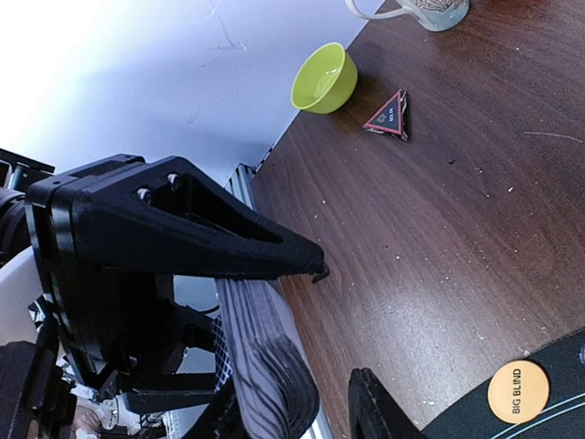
- How do I get my jaws over to the mug at (437, 16)? Need all three directions. Answer in a sentence.
- In the end effector's own frame, reaching the mug at (437, 16) takes a move of 0.163 metres to the right, 0.190 metres up and 0.294 metres forward.
